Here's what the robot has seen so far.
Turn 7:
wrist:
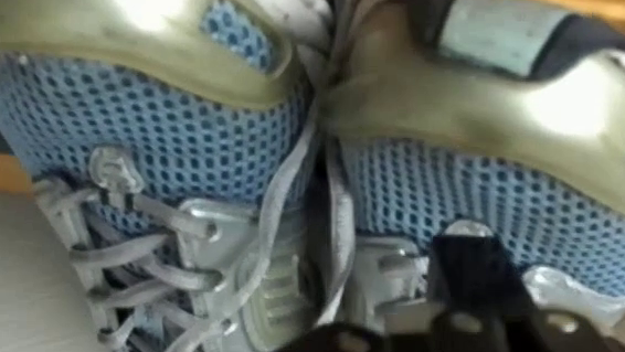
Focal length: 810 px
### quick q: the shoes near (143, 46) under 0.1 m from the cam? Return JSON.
{"answer": false}

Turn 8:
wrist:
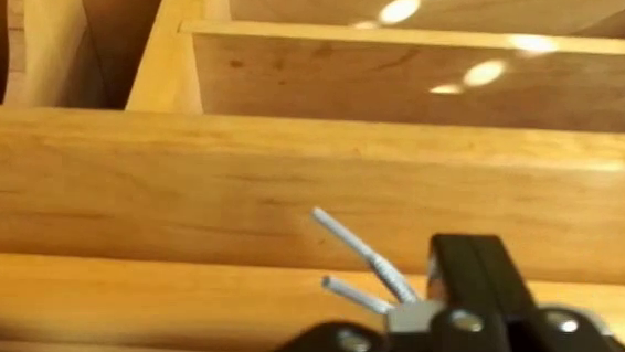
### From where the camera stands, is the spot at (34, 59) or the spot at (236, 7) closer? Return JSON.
{"answer": "spot at (34, 59)"}

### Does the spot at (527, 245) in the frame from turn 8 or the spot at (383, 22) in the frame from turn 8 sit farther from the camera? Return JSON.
{"answer": "spot at (383, 22) in the frame from turn 8"}

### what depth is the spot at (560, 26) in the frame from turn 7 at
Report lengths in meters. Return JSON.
{"answer_m": 0.167}

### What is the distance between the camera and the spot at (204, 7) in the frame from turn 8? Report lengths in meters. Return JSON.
{"answer_m": 0.369}

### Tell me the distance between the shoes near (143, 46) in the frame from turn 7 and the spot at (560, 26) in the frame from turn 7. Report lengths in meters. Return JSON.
{"answer_m": 0.084}

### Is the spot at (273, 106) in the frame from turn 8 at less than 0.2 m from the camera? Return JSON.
{"answer": false}

